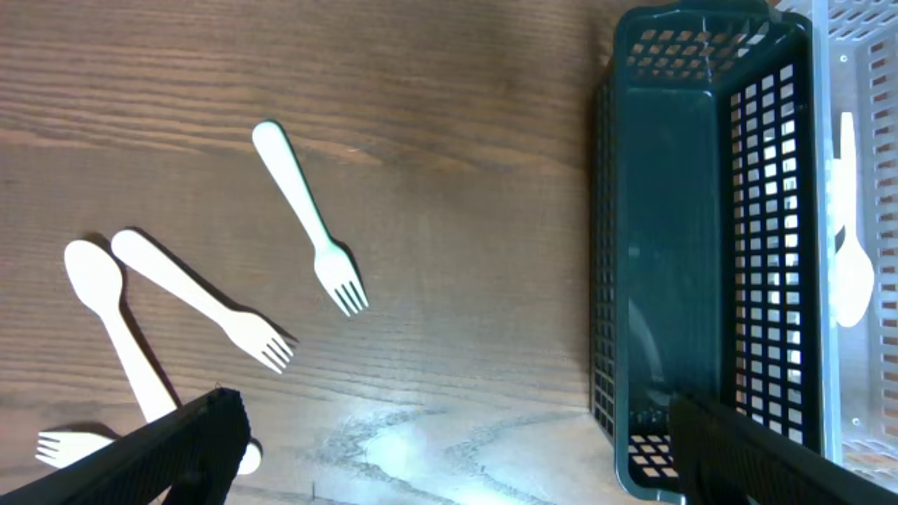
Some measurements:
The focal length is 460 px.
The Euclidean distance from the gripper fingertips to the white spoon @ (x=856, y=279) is 40.9 cm.
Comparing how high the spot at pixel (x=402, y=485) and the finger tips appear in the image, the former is lower.
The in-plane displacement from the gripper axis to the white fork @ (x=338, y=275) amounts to 8.4 cm to the left and 9.2 cm down.
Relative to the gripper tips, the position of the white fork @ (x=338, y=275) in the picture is higher.
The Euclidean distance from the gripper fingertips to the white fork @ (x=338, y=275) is 25.8 cm.
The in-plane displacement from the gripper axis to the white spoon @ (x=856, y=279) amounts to 31.6 cm to the right and 10.2 cm down.
